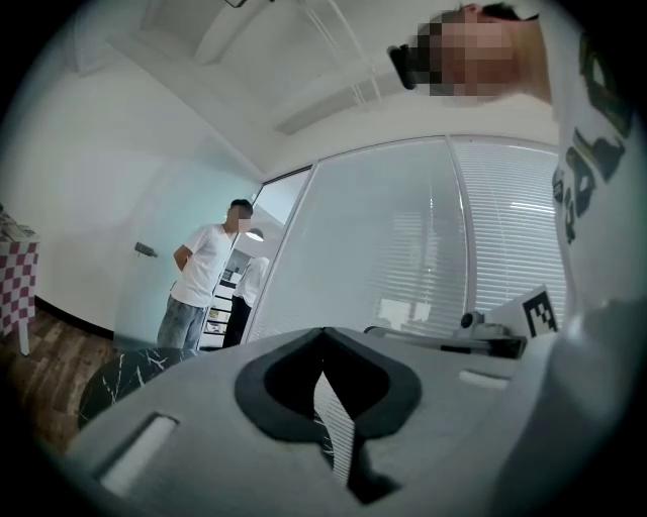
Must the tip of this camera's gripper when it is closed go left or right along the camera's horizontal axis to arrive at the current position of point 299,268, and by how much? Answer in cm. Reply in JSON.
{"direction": "left", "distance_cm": 15.2}

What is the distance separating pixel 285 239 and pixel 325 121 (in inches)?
77.59

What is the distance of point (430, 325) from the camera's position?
47.3 cm

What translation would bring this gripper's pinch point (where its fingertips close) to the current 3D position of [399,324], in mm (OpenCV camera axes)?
(292, 221, 423)

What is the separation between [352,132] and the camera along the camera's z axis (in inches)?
50.05

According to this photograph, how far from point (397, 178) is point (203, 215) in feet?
5.839

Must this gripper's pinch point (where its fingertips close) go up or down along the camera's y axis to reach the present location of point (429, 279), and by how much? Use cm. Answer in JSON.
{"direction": "down", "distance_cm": 4.4}

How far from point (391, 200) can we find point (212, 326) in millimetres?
2535

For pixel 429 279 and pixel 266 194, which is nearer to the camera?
pixel 429 279

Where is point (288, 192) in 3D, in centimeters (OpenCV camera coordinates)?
(-44.8, -81.1, 185.9)

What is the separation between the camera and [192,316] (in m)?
0.858

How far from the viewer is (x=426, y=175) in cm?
71.2

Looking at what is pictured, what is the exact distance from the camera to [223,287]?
6.224ft

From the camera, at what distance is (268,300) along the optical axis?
0.950m

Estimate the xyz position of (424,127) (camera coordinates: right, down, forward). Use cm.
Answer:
(76.9, -97.8, 83.4)

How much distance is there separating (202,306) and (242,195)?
1346 mm

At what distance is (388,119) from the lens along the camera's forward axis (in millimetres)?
1090

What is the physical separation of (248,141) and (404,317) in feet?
8.145

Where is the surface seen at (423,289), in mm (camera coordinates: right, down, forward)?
(396, 137, 538)

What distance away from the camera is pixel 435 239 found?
0.580m

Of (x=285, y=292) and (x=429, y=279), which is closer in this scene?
(x=429, y=279)

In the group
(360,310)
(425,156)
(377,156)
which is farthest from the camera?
(377,156)

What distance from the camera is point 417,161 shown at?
0.777 meters

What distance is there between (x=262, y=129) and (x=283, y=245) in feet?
6.653

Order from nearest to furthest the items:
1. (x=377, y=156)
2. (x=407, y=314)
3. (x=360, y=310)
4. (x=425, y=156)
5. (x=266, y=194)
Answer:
(x=407, y=314) < (x=360, y=310) < (x=425, y=156) < (x=377, y=156) < (x=266, y=194)

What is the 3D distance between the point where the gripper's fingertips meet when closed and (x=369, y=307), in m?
0.574

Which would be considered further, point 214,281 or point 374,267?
point 214,281
